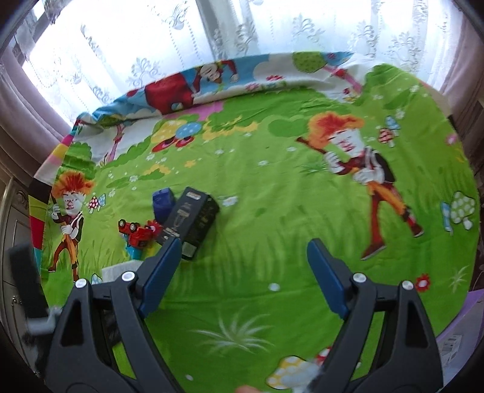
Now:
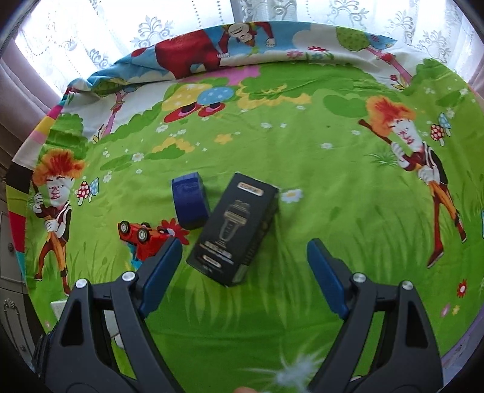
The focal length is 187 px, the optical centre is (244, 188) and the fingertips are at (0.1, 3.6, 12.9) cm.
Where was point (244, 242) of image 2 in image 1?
[186, 228]
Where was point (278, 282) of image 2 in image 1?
[217, 260]
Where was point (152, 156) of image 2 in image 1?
[143, 177]
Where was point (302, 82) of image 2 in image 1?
[254, 112]
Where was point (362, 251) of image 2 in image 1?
[283, 242]
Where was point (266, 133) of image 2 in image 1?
[218, 158]
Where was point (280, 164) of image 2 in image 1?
[225, 179]
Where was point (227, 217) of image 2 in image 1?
[179, 213]
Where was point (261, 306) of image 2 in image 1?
[205, 277]
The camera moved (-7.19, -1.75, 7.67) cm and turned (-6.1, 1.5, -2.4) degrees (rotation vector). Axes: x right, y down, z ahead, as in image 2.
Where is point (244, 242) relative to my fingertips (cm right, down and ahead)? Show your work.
Match in image 1: (186, 228)
Lens distortion: small
Without the rotation = (186, 228) rotated by (6.1, -1.5, 2.4) degrees = (180, 205)
Disparity in x = 180 - 244 = -64 px
Pixels from centre = 180 - 244 = -64 px
Depth = (focal length * move right - pixels from centre * move ahead) / disparity = (187 * (-7.19) - (-64) * 7.67) / (-64) = (-1344.53 - (-490.88)) / (-64) = -853.65 / (-64) = 13.3 cm
Right of the camera: about 0.0 cm
Down from the camera: about 4.0 cm
Offset = (right, down, depth) - fingertips = (0.0, 4.0, 13.3) - (0.1, 3.6, 12.9) = (-0.1, 0.4, 0.4) cm
Between the fingers? yes
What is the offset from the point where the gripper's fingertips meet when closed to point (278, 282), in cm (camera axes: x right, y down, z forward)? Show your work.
Match in image 1: (217, 260)
Lens distortion: too large to triangulate
Estimated depth: about 14.5 cm
Right of the camera: about 2.9 cm
Down from the camera: about 8.1 cm
Offset = (right, down, depth) - fingertips = (2.9, 8.1, 14.5) - (0.1, 3.6, 12.9) = (2.8, 4.5, 1.6) cm
Between the fingers? no
